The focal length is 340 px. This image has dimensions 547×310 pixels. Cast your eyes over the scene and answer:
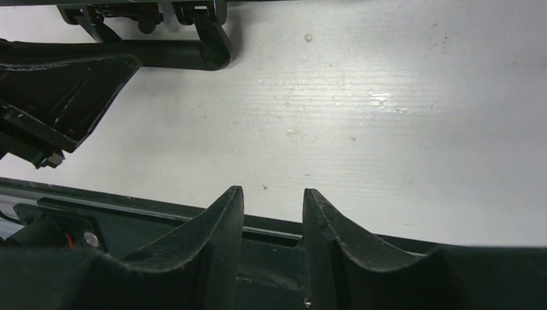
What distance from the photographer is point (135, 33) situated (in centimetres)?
31.0

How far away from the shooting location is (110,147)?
407 millimetres

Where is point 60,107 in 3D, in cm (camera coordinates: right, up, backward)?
(-14.6, 3.2, -22.8)

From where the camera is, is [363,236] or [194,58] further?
[194,58]

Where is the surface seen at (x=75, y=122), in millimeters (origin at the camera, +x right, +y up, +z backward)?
(-141, 23, -238)

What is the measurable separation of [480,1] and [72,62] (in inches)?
10.30

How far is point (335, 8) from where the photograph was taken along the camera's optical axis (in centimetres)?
23.1

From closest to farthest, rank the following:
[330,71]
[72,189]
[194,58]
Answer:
1. [330,71]
2. [194,58]
3. [72,189]

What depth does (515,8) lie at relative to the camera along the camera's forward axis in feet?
0.623

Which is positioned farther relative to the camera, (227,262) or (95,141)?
(95,141)

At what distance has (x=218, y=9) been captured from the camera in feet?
0.732

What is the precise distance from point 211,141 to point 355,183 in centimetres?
14.6

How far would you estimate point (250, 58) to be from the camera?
0.905 ft

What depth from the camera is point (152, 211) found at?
0.433 m

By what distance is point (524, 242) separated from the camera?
25.0 cm

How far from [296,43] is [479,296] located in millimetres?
244

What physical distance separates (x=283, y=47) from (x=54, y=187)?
17.52 inches

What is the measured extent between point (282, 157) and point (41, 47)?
19.9 cm

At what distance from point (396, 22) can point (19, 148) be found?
26.0cm

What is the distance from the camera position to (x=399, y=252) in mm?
76

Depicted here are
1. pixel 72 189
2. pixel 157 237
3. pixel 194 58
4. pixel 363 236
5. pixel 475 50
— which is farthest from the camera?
pixel 72 189

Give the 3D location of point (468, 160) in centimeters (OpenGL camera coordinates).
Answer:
(14.2, -0.4, -24.0)

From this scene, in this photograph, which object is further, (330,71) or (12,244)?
(12,244)
